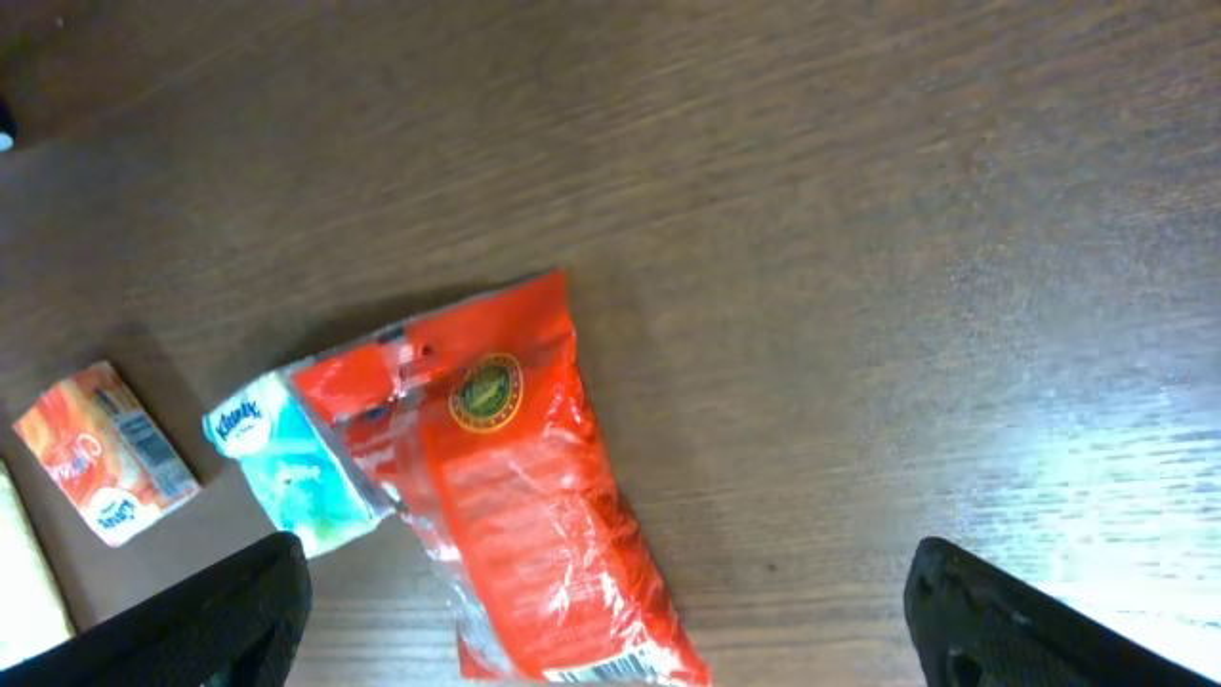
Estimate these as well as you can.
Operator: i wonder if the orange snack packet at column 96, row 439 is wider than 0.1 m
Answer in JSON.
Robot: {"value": false}
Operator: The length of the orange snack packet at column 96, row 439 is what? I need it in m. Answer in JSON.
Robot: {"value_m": 0.077}
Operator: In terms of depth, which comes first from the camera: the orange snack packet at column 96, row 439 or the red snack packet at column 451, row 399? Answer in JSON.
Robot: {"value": "red snack packet"}
